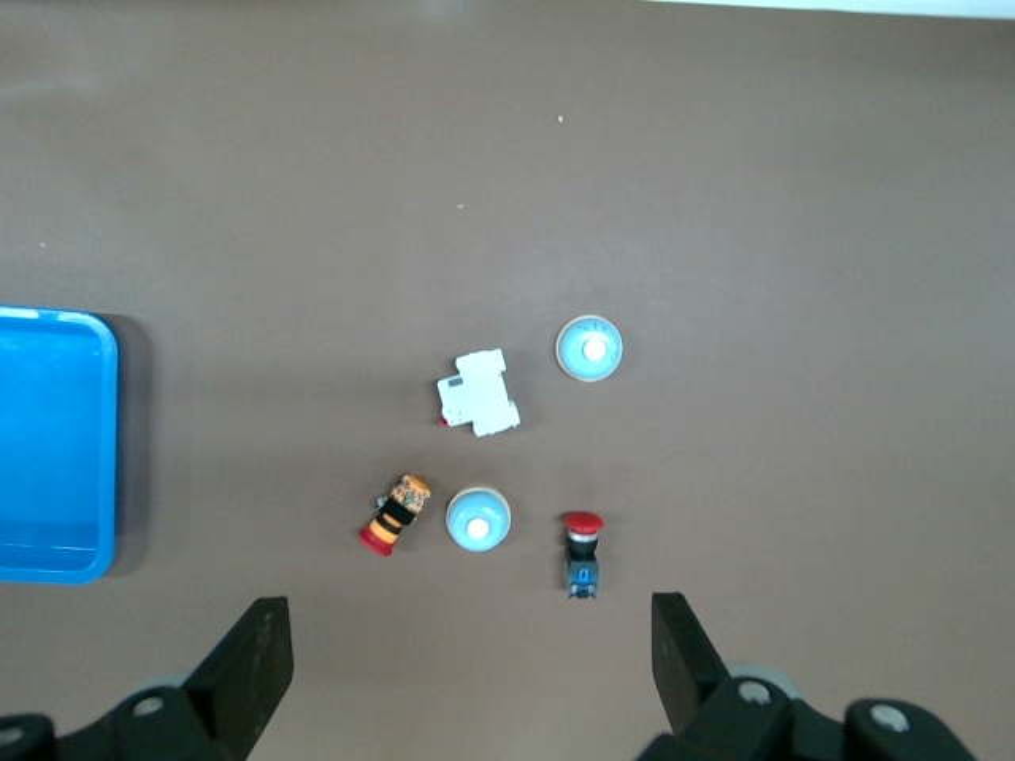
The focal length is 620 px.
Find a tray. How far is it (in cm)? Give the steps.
Location: (56, 446)
Edge pixels: (60, 311), (60, 584)
Size in pixels = 584 − 311 = 273 px
True size ≈ 26.1 cm
Distance = focal length × true size / size in pixels = 620 × 26.1 / 273 = 59.3 cm
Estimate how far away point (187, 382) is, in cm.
60.2
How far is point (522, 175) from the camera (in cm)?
59.4
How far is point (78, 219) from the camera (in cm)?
58.6
